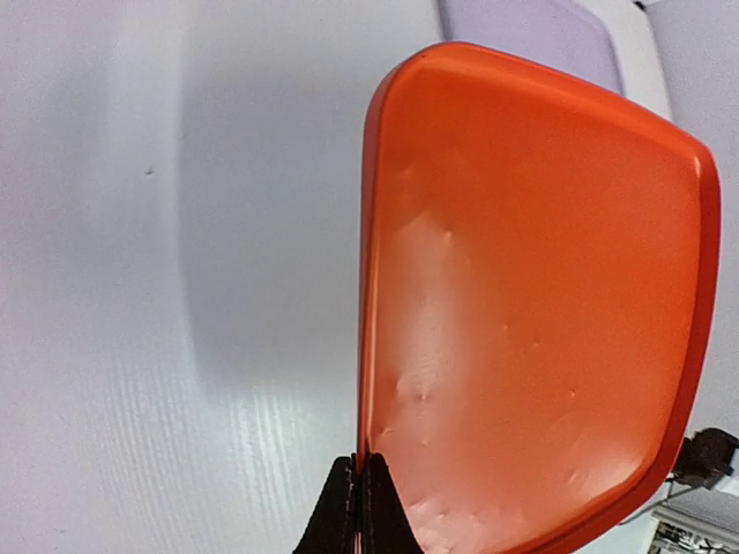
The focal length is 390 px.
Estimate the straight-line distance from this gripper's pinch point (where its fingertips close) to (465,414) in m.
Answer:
0.036

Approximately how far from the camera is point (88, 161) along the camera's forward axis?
16.7cm

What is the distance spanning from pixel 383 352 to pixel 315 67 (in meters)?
0.195

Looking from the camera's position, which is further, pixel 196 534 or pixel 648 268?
pixel 196 534

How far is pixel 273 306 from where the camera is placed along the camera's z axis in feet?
0.712

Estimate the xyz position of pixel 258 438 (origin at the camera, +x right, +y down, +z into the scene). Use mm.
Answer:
(-60, 100, 215)

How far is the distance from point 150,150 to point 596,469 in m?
0.266

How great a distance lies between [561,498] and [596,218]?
4.46 inches

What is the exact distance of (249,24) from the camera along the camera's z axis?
200 millimetres

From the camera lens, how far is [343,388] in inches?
9.41

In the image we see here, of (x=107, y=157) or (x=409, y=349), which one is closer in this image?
(x=409, y=349)

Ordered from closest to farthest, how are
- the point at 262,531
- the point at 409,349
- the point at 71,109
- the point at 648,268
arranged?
1. the point at 409,349
2. the point at 648,268
3. the point at 71,109
4. the point at 262,531

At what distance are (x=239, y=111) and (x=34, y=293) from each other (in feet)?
0.496

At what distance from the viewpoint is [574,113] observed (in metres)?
0.106

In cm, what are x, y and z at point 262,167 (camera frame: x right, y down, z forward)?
(-5.4, -5.7, 21.1)

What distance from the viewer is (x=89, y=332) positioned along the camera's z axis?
0.560ft

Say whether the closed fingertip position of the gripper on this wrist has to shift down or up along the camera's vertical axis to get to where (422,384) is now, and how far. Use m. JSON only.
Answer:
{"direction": "up", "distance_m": 0.022}

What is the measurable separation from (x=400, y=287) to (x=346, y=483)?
0.048 m

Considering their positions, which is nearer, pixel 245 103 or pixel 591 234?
pixel 591 234

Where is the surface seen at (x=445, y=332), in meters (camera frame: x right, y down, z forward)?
(0.023, 0.017, 0.102)

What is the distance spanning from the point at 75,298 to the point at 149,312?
42 millimetres

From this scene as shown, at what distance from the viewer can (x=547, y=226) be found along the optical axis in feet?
0.363

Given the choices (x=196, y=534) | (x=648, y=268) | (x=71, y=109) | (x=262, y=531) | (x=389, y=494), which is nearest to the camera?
(x=389, y=494)

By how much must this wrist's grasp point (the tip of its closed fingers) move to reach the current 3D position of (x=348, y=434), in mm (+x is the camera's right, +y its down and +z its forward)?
(-6, 55, 149)

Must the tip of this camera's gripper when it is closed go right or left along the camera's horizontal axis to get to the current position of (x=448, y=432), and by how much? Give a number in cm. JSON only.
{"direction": "right", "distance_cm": 2.6}

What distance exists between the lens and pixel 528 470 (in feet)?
0.391

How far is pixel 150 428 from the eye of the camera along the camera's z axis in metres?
0.186
